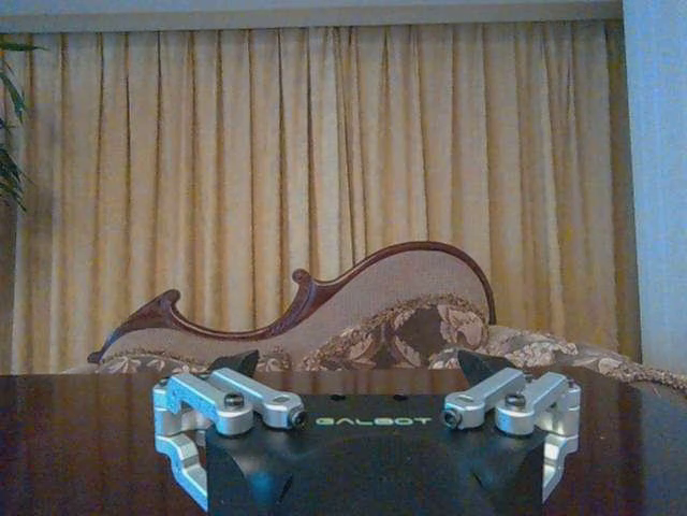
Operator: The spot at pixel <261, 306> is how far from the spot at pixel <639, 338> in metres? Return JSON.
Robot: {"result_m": 2.07}
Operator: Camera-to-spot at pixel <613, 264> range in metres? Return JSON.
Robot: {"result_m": 2.31}
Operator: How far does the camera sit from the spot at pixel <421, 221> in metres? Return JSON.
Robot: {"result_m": 2.33}
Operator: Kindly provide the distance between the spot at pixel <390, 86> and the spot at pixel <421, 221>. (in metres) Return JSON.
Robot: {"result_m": 0.80}
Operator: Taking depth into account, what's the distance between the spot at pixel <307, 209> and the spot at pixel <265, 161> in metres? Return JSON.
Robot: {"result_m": 0.36}
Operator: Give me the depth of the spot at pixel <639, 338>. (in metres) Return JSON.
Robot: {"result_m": 2.27}
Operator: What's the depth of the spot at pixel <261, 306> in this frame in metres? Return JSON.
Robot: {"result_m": 2.31}
